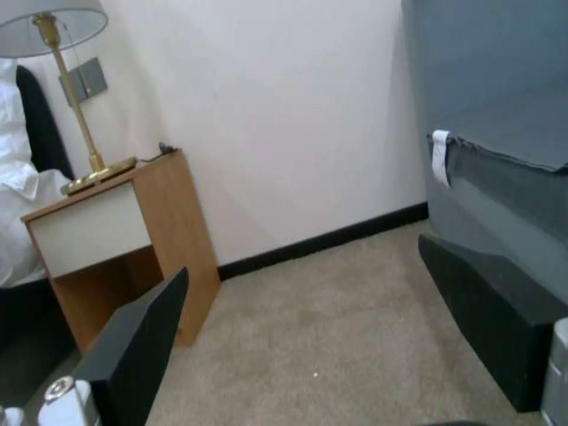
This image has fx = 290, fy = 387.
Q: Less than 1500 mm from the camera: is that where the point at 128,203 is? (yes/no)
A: Yes
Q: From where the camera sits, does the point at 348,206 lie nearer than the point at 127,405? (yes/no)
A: No
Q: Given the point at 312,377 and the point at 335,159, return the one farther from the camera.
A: The point at 335,159
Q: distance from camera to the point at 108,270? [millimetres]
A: 1091 mm
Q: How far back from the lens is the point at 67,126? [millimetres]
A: 1115 mm
